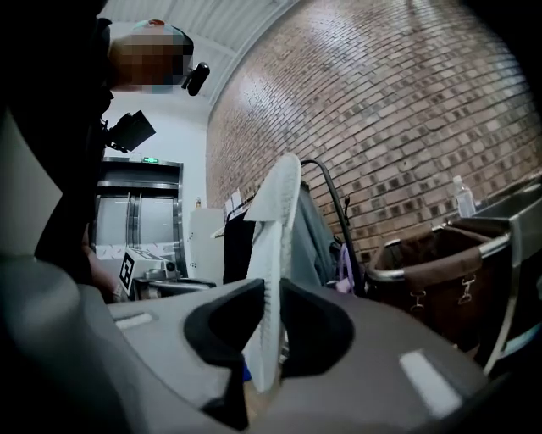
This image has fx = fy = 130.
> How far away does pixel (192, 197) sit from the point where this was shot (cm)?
It's roughly 243.1 cm from the lens.
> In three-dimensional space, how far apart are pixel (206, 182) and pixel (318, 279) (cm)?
Close to 300.0 cm.
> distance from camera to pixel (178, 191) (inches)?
It's roughly 89.7 in from the lens.
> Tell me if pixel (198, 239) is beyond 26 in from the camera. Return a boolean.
True
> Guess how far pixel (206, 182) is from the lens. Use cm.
About 264.9 cm from the camera.
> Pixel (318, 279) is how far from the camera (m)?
I'd say 0.297 m.
